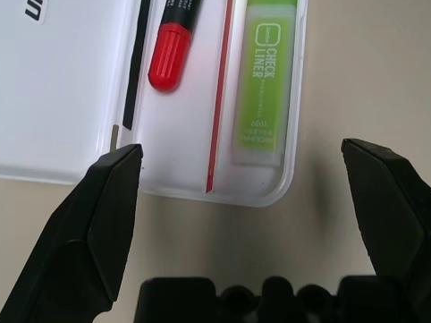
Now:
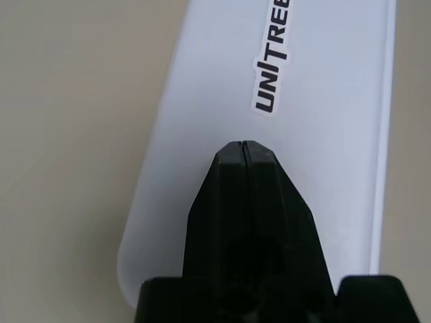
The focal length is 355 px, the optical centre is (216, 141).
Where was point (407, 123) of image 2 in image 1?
[334, 22]
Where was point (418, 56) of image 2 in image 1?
out of view
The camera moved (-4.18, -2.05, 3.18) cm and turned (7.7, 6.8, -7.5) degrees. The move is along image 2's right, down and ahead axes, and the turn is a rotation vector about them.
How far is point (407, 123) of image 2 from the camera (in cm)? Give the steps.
Match in image 1: (334, 22)
Lens distortion: small
Without the rotation = (334, 22) rotated by (-7.7, -6.8, 7.5) degrees = (296, 88)
Shift in x = 296 - 407 = -111 px
Pixels from centre = 296 - 216 = 80 px
Depth = (focal length * move right - pixels from centre * move ahead) / shift = (355 * (-4.18) - 80 * 3.18) / (-111) = (-1483.9 - 254.4) / (-111) = -1738.3 / (-111) = 15.7 cm
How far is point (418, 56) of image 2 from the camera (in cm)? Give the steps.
Match in image 1: out of view, so can't triangulate
Depth by eye ≈ 16.8 cm
